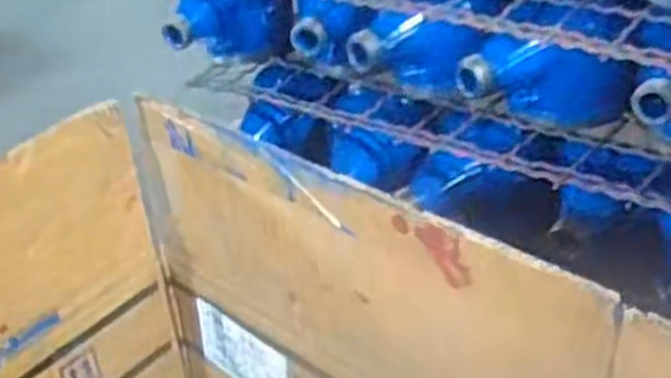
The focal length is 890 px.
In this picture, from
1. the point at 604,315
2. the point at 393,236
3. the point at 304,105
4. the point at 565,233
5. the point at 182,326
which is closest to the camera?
the point at 604,315

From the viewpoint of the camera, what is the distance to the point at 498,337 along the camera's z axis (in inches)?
19.10

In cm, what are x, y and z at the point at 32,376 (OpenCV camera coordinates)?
(-21.8, 13.4, 63.2)

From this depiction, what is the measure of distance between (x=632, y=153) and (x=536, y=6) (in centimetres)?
11.0

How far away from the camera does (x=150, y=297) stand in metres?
0.706

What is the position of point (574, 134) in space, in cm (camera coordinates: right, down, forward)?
(15.5, -3.5, 58.4)

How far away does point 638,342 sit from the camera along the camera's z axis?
416 mm

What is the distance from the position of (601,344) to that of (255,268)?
265mm

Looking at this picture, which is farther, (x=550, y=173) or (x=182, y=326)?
(x=182, y=326)

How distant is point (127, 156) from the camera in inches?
24.62

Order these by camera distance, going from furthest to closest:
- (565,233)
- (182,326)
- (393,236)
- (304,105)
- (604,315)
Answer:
1. (182,326)
2. (304,105)
3. (565,233)
4. (393,236)
5. (604,315)

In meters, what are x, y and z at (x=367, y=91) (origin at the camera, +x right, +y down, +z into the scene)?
(0.024, -0.071, 0.660)

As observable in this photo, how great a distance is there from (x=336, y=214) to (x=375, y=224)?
3.1cm

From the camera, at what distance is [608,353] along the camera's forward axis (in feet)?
1.416

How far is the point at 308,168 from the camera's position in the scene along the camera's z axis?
1.756ft

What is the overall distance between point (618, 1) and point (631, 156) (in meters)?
0.098

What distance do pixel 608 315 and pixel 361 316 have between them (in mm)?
175

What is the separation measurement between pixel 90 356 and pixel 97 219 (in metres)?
0.116

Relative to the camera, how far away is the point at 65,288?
63.0 centimetres

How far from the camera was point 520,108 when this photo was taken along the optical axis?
59.4cm

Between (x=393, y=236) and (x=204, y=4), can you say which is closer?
(x=393, y=236)

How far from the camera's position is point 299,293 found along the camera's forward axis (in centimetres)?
59.7
